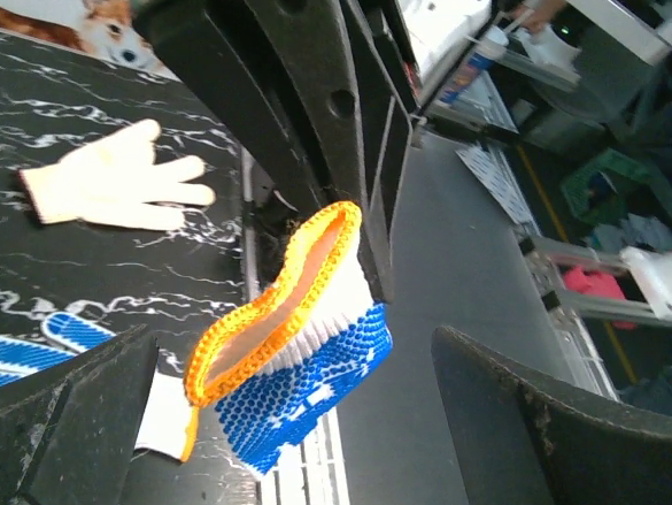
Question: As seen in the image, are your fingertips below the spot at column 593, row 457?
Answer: no

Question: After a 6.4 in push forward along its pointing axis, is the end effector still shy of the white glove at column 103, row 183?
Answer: yes

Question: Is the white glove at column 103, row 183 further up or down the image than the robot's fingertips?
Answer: up

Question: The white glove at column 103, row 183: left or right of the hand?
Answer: left

